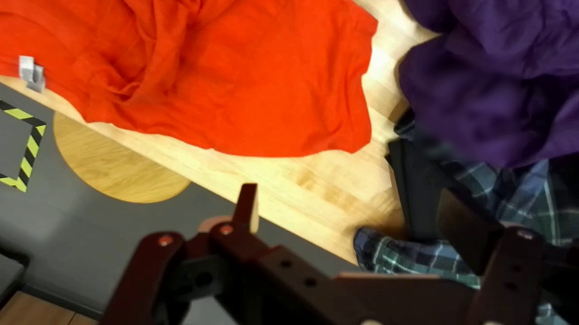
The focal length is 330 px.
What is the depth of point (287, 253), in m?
0.093
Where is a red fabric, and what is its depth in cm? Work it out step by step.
Position in the image: (228, 75)
Edge pixels: (46, 78), (360, 78)
Span in the image = 360 − 46 = 314 px
Physical span ≈ 33.5 cm
Distance = focal length × physical span / span in the image = 330 × 33.5 / 314 = 35.2 cm
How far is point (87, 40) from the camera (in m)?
0.333
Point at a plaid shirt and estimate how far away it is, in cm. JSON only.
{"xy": [525, 193], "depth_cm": 33.6}
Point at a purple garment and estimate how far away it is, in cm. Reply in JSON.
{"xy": [489, 77], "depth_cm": 29.5}
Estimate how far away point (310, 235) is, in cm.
46.1
